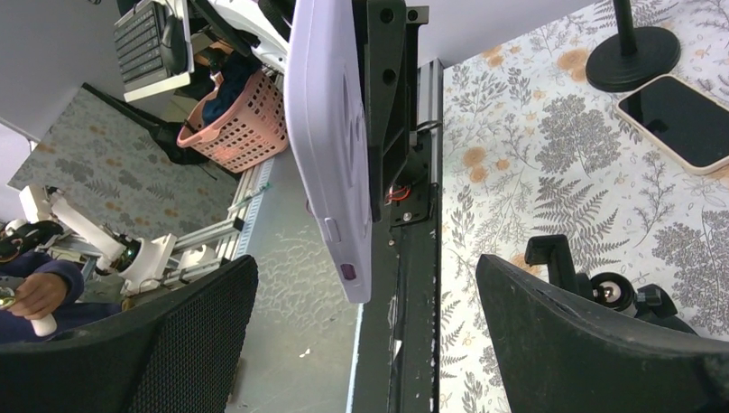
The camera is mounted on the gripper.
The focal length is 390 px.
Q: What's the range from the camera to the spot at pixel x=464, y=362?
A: Roughly 46.9 cm from the viewpoint.
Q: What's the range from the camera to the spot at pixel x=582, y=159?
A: Roughly 52.1 cm from the viewpoint.
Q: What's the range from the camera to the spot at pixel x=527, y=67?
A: Roughly 66.9 cm from the viewpoint.
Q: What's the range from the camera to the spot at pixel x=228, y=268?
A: Roughly 12.3 cm from the viewpoint.
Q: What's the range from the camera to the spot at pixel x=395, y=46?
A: Roughly 22.2 cm from the viewpoint.
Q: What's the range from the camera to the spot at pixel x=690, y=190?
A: Roughly 42.4 cm from the viewpoint.
